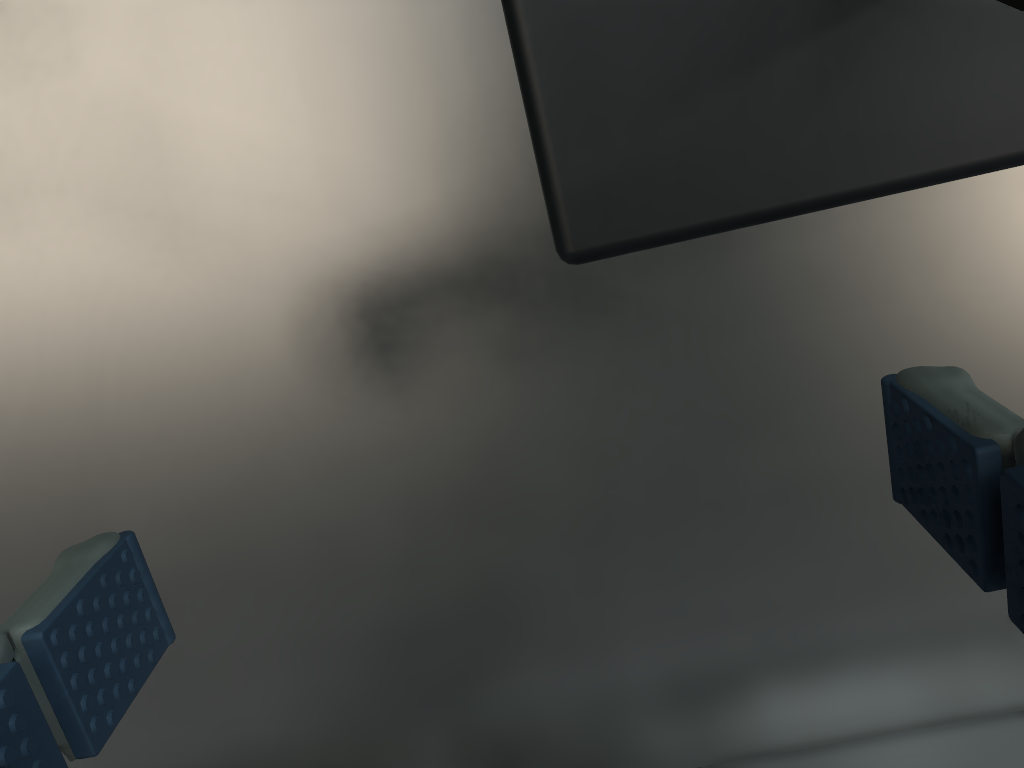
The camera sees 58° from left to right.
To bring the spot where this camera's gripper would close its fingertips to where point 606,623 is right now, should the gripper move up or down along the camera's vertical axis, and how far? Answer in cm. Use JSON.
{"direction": "down", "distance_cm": 5.4}

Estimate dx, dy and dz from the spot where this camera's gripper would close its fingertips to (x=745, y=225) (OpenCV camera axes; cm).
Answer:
(4.7, -5.5, 1.2)

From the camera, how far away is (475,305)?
0.867ft

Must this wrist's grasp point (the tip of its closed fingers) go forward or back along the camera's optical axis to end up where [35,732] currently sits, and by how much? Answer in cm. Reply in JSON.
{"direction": "back", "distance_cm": 3.5}

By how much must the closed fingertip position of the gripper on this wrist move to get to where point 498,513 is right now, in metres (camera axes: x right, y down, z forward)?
(-0.004, 0.016, 0.115)

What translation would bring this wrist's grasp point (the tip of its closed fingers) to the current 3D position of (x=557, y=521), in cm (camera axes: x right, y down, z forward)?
(1.5, 1.9, 11.6)

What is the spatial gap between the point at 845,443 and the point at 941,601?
0.215 feet

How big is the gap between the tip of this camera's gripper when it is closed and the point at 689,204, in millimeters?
69

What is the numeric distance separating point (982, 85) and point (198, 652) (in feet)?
0.896

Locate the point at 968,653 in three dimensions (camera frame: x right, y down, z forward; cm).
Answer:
(14.9, 8.8, 30.0)

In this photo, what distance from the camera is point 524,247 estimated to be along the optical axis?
25.9 centimetres

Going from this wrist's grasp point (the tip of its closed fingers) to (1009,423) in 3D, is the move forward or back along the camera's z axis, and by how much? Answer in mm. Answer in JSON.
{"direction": "back", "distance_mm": 37}

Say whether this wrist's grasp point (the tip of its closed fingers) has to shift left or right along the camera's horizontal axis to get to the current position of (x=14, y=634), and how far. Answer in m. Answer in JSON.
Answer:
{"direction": "left", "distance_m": 0.076}

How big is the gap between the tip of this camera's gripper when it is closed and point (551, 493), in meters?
0.114

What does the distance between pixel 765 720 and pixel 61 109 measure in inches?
11.22

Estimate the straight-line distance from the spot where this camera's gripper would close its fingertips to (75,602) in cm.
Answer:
7.5

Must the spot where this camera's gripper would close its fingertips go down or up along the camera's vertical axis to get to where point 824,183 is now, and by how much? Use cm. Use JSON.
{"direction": "up", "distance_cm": 6.3}

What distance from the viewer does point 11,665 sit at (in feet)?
0.438

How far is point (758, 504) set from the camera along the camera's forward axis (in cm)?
28.3

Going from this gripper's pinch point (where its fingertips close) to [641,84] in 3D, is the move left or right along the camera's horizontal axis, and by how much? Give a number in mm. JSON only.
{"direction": "right", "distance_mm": 25}
